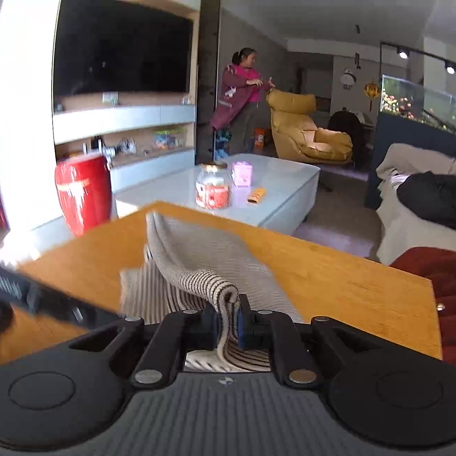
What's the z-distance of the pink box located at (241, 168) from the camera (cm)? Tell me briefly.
The estimated depth of the pink box located at (241, 168) from the camera is 105.7 centimeters.

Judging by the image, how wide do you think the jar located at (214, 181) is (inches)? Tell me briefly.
The real-world width of the jar located at (214, 181) is close to 4.5 inches.

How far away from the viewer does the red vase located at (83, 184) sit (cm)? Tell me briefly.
Looking through the camera, the red vase located at (83, 184) is about 91.2 centimeters away.

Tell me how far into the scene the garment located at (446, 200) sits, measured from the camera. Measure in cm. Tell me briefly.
The garment located at (446, 200) appears at a camera distance of 77.0 centimeters.

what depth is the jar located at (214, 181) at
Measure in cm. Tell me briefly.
In this image, the depth of the jar located at (214, 181) is roughly 82.7 centimeters.

